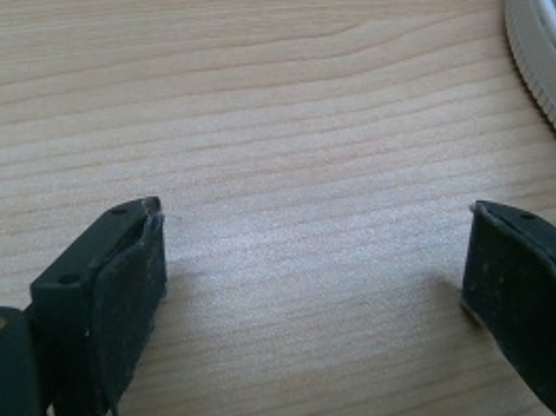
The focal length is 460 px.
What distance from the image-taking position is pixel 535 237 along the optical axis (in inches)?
2.92

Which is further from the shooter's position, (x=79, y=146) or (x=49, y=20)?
(x=49, y=20)

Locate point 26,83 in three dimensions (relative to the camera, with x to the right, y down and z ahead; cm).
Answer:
(-7.4, -3.7, 13.3)

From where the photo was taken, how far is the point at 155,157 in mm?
121

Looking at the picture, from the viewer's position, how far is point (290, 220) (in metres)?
0.113

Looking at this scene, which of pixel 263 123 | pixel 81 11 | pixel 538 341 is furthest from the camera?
pixel 81 11

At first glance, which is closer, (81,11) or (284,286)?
(284,286)

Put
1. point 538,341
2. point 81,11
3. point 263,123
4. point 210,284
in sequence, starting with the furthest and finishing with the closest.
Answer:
point 81,11 > point 263,123 > point 210,284 > point 538,341

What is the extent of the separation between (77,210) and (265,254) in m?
0.048

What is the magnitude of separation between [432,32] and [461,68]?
0.017 meters

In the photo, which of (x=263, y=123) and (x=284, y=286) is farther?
(x=263, y=123)

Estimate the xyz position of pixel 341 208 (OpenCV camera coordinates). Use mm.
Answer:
(16, 0, 116)

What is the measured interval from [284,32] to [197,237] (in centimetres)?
7.5

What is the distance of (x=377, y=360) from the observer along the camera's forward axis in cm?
9.8

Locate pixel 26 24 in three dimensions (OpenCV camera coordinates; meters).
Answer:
(-0.081, -0.060, 0.145)

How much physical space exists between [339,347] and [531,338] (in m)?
0.039

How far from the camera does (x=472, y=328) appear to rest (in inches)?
4.02

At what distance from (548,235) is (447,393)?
0.133ft

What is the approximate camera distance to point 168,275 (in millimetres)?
107

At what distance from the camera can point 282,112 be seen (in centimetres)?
13.0

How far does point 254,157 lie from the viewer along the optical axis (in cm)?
12.2

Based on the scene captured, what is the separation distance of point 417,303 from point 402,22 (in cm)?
9.4

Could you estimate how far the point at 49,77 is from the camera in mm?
134
